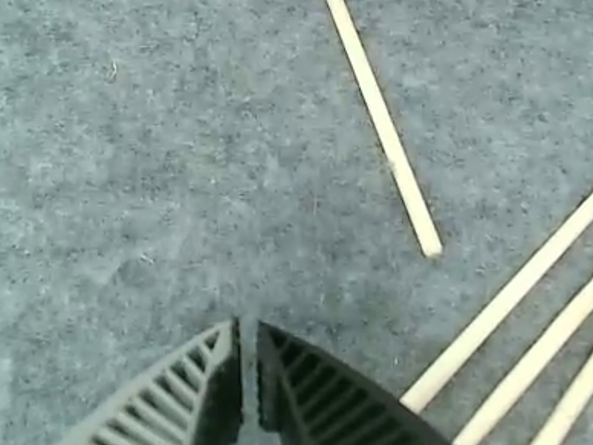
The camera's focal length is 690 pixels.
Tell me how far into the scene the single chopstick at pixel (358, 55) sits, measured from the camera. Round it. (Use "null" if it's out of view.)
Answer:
around 20cm
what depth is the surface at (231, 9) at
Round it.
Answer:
around 20cm
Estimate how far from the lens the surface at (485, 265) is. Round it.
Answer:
around 18cm
